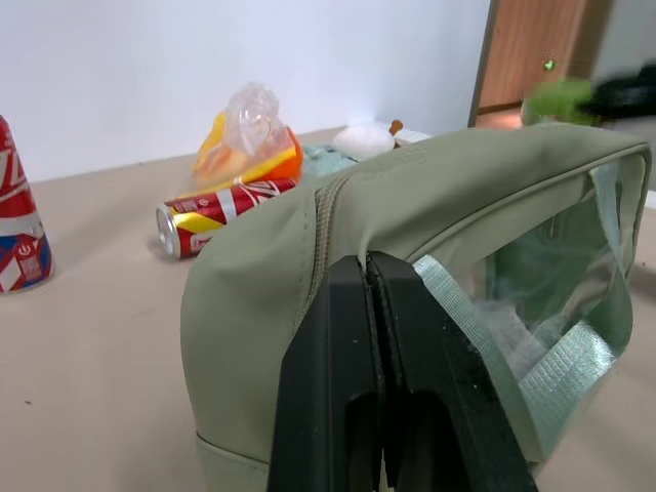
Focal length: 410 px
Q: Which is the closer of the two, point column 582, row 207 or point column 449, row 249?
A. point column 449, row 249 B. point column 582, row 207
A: A
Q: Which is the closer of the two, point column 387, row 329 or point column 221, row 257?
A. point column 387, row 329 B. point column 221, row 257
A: A
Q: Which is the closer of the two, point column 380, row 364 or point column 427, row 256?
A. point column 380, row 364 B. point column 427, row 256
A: A
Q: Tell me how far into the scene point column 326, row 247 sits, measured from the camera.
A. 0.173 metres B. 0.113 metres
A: B
